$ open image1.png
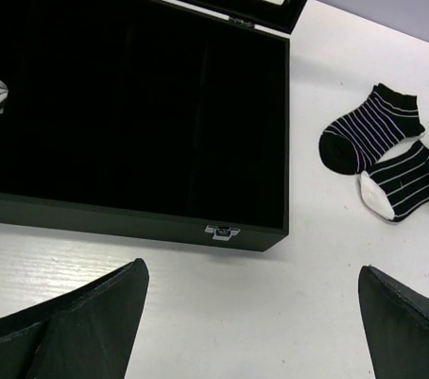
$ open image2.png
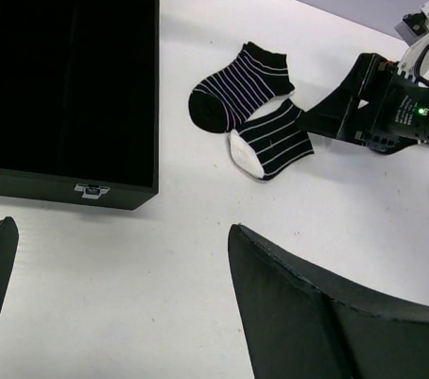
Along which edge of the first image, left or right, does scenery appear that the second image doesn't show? Left
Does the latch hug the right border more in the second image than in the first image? No
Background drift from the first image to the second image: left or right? Left
